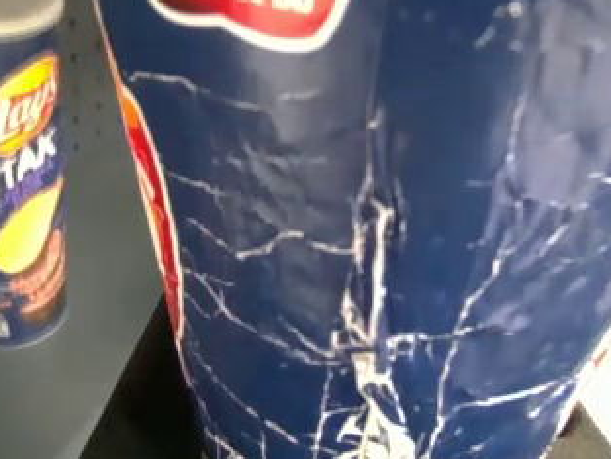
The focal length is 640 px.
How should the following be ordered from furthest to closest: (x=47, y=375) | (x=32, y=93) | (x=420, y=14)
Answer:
1. (x=47, y=375)
2. (x=32, y=93)
3. (x=420, y=14)

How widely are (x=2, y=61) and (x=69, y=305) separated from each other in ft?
0.607

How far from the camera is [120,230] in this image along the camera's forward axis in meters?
0.458

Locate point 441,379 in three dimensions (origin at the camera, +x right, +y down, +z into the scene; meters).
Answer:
(0.012, 0.013, 0.056)

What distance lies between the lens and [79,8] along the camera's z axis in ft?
1.432

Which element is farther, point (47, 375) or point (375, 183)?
point (47, 375)

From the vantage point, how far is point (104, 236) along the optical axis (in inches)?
17.74

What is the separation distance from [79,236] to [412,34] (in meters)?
0.434

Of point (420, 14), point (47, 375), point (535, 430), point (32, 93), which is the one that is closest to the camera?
point (420, 14)

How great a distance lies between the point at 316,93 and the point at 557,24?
0.015 m

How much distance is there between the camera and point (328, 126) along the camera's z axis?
0.045 metres

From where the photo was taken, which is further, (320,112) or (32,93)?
(32,93)

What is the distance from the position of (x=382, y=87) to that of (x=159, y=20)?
1.6cm

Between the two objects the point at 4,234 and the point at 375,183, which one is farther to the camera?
the point at 4,234

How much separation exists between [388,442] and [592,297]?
0.022 meters

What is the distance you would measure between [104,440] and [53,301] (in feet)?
1.003

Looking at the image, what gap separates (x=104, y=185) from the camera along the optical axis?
0.494 metres

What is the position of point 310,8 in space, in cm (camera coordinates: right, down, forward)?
(0.0, -1.4, 4.2)

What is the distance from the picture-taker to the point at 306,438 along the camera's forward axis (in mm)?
61

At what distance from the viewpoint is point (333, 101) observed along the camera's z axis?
44 millimetres

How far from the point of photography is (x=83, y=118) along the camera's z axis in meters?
0.493

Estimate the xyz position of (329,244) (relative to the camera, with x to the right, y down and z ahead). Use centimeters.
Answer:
(0.2, 0.1, 5.0)

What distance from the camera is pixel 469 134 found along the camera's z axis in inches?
1.73
